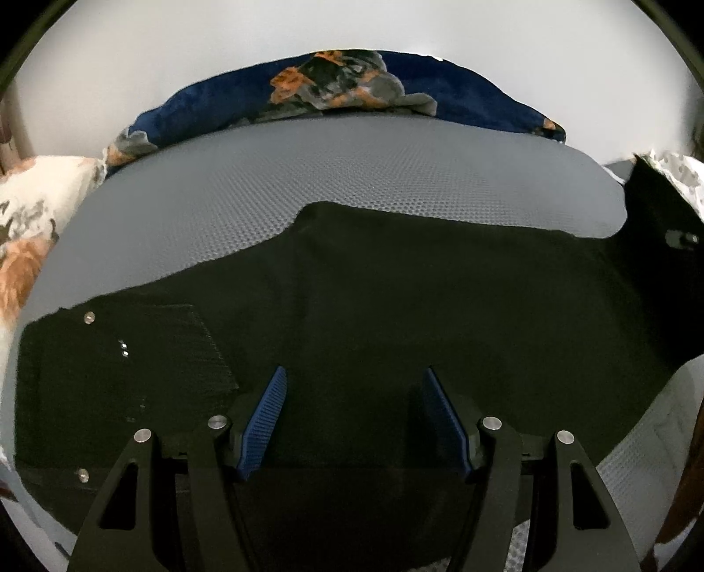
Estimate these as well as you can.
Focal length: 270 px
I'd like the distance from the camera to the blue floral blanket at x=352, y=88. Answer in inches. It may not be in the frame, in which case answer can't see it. 13.7
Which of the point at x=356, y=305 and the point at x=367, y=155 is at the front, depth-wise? point at x=356, y=305
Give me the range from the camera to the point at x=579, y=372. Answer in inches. 5.0
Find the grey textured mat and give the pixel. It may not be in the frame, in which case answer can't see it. x=308, y=185
